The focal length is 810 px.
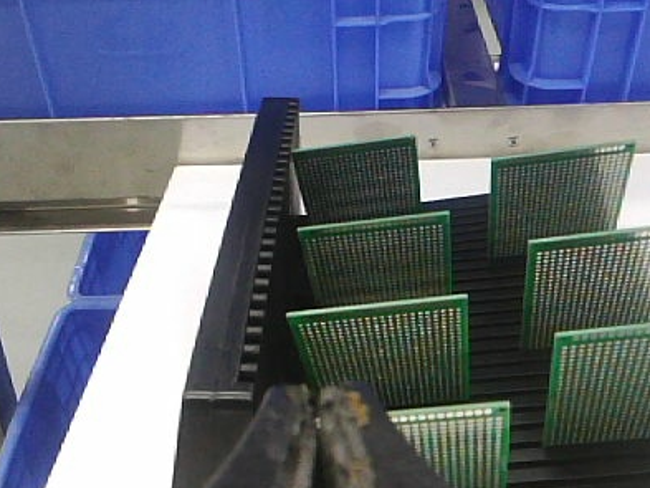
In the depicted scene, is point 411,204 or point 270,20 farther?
point 270,20

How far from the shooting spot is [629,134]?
574 millimetres

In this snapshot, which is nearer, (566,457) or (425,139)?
(566,457)

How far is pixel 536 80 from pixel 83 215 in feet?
1.128

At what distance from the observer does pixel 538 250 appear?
0.292m

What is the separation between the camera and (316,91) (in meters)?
0.568

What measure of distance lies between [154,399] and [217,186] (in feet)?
0.692

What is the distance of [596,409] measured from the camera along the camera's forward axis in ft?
0.925

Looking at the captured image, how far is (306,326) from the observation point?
27.6 centimetres

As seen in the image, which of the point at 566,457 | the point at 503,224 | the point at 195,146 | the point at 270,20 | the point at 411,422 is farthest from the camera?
the point at 195,146

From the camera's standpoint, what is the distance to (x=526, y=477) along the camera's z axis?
283 mm

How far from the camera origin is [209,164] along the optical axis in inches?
23.05

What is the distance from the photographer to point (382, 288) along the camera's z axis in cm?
35.0

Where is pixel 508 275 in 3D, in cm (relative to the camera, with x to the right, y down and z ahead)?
(8.6, 1.5, 38.2)

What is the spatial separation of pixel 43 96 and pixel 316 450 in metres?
0.519

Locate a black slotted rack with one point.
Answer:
[232, 275]

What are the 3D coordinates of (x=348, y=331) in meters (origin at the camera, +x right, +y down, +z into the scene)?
(0.008, 0.030, 0.278)

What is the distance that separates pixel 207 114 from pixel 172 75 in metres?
0.036
